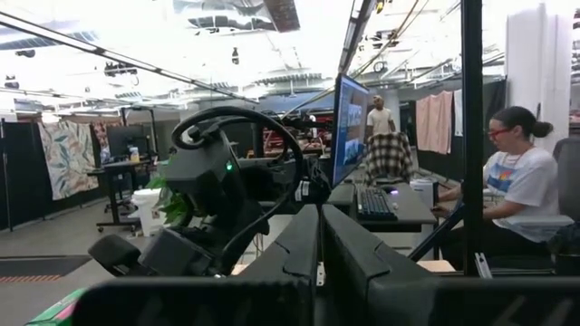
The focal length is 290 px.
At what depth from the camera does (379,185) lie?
1.715 m

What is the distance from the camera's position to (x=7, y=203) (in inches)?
162.31

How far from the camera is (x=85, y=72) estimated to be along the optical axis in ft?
15.680

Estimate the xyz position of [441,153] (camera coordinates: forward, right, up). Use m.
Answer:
(5.369, 2.741, 0.229)

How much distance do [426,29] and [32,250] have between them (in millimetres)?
6137

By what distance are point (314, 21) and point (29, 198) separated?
498.2 centimetres

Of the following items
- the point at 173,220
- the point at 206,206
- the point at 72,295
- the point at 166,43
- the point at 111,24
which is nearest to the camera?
the point at 206,206

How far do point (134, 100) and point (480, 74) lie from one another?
5.554 metres

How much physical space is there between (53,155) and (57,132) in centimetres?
38.7

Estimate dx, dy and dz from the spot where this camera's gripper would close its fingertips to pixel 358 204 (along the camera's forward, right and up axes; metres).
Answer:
(1.211, 0.286, -0.153)

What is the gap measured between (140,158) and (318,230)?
4.449 m

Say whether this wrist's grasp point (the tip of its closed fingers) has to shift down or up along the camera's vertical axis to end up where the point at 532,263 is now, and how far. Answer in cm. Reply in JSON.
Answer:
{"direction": "down", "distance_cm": 25.6}

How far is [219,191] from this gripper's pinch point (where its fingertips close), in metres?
0.197

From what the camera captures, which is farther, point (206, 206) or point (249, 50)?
point (249, 50)

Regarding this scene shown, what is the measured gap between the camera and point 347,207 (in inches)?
49.76

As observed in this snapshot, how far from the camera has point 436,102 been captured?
5337 millimetres

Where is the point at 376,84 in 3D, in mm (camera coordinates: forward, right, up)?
(4952, 1419, 1375)

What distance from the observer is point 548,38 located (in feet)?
11.091

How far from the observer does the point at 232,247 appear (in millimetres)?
299

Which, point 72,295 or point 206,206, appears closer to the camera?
point 206,206

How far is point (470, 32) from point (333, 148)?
22.47 inches

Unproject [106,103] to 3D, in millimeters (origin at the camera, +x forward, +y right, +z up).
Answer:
(5048, -3229, 1081)

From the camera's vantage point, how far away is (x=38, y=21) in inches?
126.47

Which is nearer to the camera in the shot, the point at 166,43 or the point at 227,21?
the point at 227,21

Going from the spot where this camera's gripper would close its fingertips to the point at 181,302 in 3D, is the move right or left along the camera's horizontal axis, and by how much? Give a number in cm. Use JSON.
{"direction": "left", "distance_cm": 2.4}

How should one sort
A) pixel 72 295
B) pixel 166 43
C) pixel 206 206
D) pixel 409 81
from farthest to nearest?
pixel 409 81
pixel 166 43
pixel 72 295
pixel 206 206

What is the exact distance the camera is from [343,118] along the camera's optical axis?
1158 millimetres
